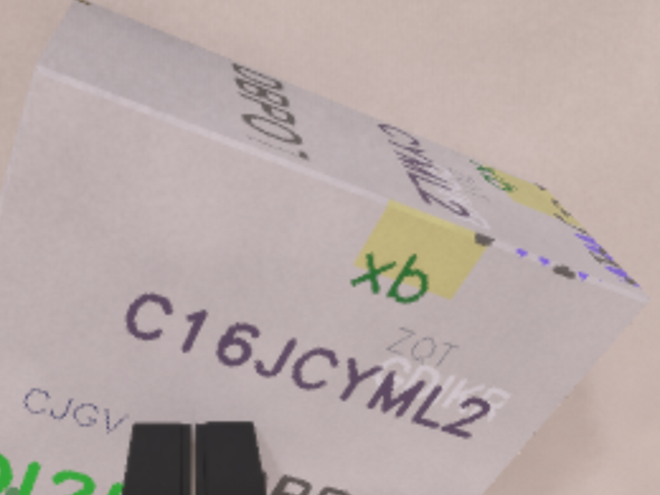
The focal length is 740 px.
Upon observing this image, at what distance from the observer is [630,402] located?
0.208 m

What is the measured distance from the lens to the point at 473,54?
154 millimetres

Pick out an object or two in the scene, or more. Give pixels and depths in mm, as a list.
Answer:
- box (260, 310): 120 mm

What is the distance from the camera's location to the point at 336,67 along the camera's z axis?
5.91 inches

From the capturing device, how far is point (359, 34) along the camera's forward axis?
148 mm

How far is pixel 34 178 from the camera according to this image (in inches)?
4.04

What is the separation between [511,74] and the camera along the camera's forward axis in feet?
0.516
